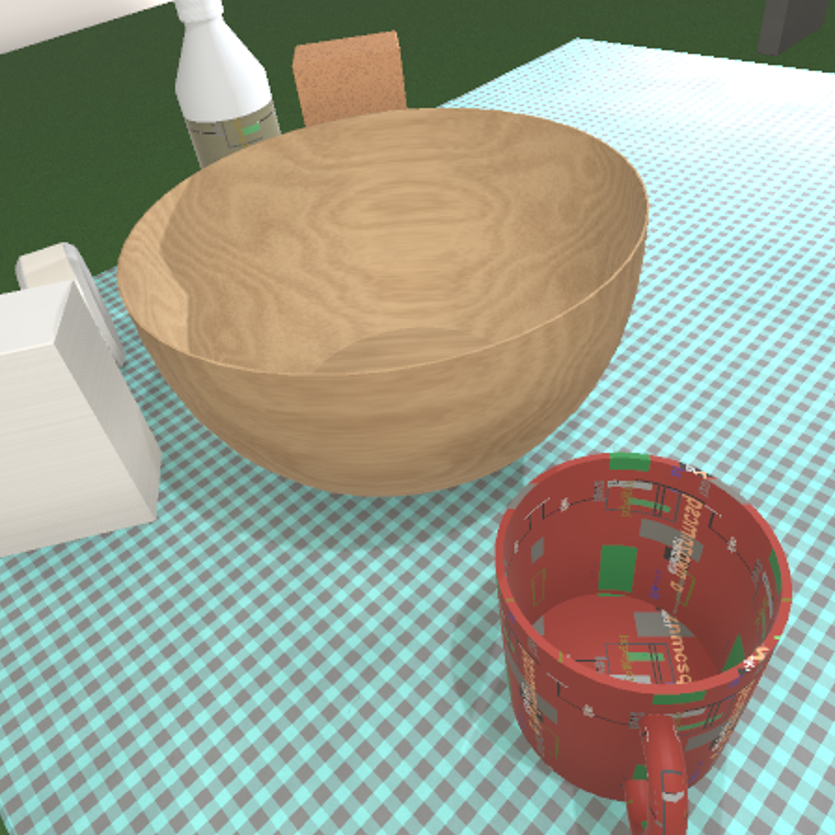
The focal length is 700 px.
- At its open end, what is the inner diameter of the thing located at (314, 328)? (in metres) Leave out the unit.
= 0.237
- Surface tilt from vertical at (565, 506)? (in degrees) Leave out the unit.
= 1
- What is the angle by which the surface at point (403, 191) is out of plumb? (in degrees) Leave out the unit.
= 12
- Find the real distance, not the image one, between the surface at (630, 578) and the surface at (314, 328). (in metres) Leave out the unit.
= 0.245
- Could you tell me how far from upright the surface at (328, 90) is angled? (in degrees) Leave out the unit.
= 0
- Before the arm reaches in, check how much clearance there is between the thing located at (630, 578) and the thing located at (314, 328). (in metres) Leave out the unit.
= 0.028
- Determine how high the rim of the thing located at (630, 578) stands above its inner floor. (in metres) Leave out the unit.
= 0.083
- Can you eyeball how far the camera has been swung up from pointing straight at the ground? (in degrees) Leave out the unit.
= 46
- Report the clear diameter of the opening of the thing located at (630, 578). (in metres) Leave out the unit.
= 0.082
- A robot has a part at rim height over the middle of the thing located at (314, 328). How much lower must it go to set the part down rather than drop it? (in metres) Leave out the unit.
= 0.121
